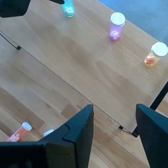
From the end effector fingertips to the pink bottle at (x=116, y=26) it is 8 inches.
